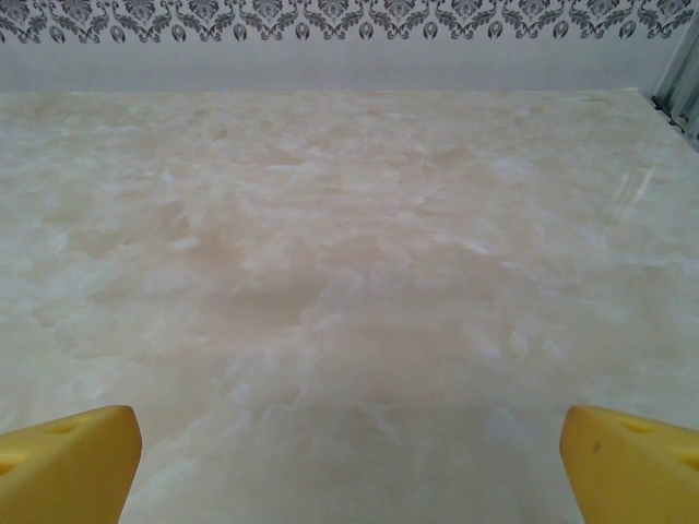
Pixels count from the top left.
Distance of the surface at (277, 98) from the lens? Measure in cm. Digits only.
39.8

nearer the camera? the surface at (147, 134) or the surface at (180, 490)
surface at (180, 490)

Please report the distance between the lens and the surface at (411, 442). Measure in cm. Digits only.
17.6

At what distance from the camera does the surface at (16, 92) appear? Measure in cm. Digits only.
41.9

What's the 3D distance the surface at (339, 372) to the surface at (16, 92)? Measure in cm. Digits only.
44.9

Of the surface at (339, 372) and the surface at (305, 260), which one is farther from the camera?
surface at (305, 260)

